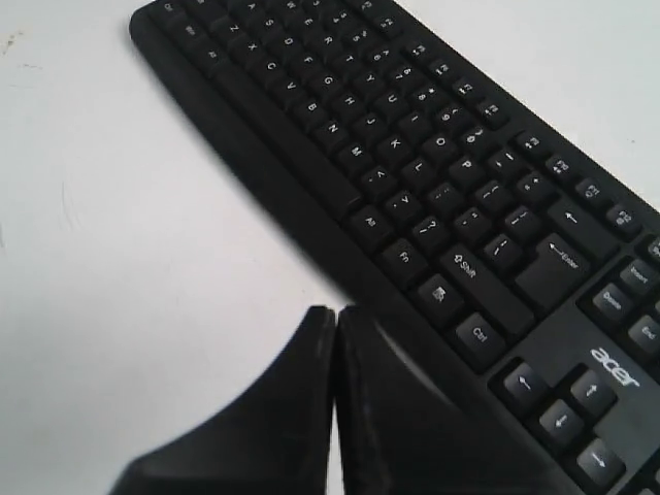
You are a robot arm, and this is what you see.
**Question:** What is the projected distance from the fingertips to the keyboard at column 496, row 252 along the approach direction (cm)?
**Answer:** 11.9 centimetres.

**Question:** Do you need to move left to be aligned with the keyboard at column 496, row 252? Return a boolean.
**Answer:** False

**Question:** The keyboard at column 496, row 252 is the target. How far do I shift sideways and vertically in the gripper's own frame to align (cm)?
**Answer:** Right: 7.9 centimetres and down: 2.1 centimetres.

